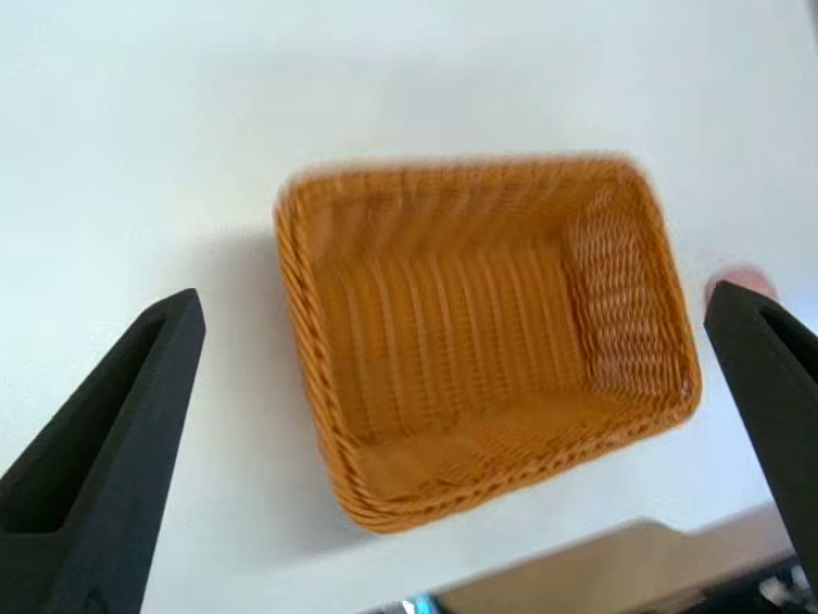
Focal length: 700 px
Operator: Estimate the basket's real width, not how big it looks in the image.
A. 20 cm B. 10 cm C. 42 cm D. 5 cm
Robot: A.
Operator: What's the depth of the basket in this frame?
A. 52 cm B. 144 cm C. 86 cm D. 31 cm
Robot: A.
